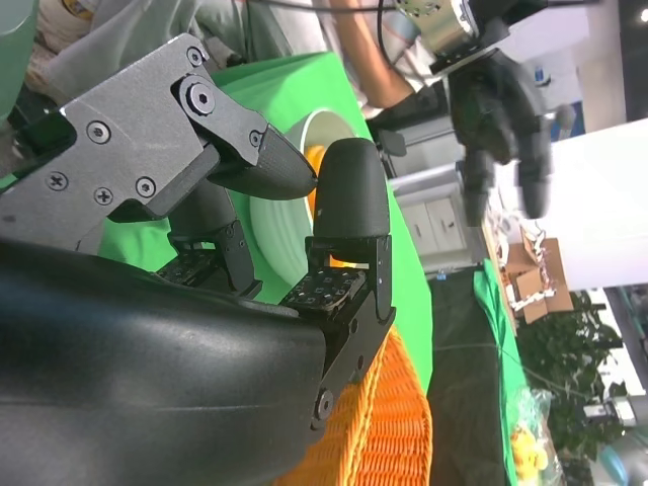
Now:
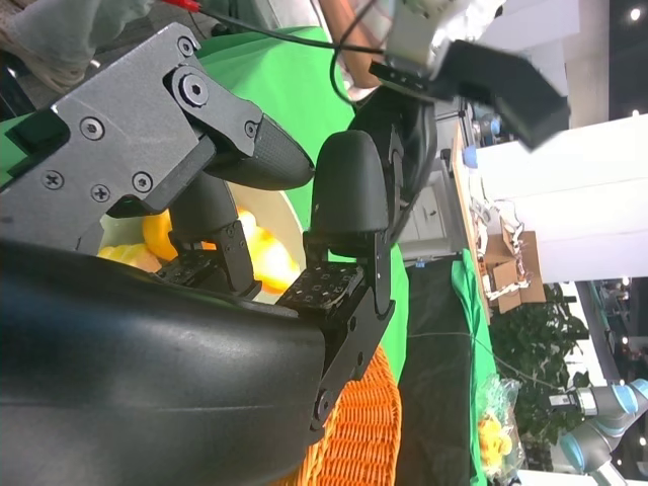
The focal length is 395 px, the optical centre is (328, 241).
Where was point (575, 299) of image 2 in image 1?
[605, 306]
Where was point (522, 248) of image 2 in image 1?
[545, 256]
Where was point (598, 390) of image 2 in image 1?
[636, 399]
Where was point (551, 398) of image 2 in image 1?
[586, 409]
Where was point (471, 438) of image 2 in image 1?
[504, 453]
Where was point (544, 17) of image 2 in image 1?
[551, 25]
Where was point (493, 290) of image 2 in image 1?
[517, 299]
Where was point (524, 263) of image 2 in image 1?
[548, 271]
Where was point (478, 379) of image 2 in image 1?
[507, 391]
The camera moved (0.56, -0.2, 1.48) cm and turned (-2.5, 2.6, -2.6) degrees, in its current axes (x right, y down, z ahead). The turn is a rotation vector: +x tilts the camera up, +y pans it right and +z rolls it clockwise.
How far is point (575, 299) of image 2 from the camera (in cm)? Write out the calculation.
Same point in image 1: (605, 306)
Lens distortion: small
With the camera's turn undone = (605, 306) rotated by (2.5, -2.6, 2.6) degrees = (575, 298)
Parallax in y = 298 - 299 = -1 px, too small to triangulate
Depth by eye ≈ 427.9 cm
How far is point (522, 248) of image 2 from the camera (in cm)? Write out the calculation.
Same point in image 1: (545, 256)
Lens distortion: small
With the camera's turn undone = (545, 256) rotated by (2.5, -2.6, 2.6) degrees = (521, 248)
Parallax in x = 521 - 522 = -1 px, too small to triangulate
Depth by eye ≈ 227.3 cm
